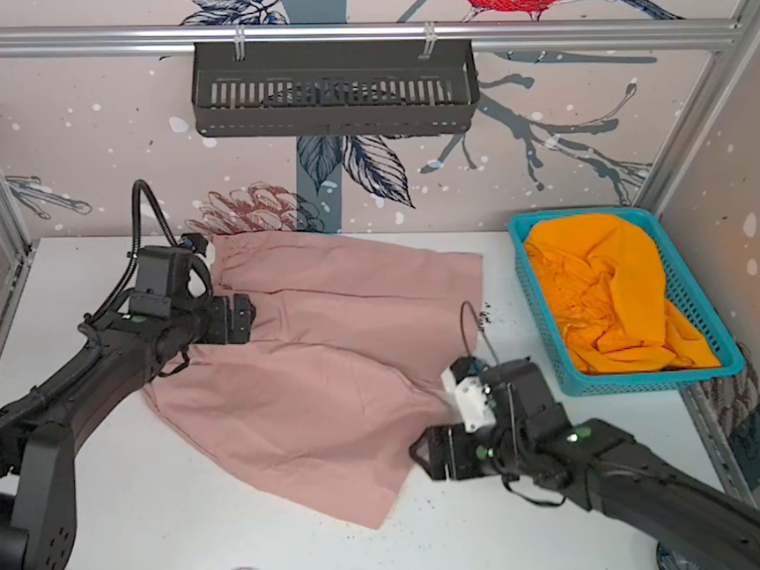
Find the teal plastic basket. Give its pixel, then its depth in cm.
(618, 304), 101.6 cm
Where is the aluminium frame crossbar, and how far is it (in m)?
(711, 39), 0.932 m
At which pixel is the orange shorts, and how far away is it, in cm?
(604, 275), 105.4 cm
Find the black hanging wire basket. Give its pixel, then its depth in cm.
(241, 88), 95.2 cm
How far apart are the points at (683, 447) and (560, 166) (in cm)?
50.7
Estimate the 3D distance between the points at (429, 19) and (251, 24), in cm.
26.2
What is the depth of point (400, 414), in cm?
96.7
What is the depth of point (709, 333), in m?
0.978
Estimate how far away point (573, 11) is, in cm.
94.1
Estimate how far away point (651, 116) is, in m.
1.061
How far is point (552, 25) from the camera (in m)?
0.941
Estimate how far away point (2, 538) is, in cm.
47.6
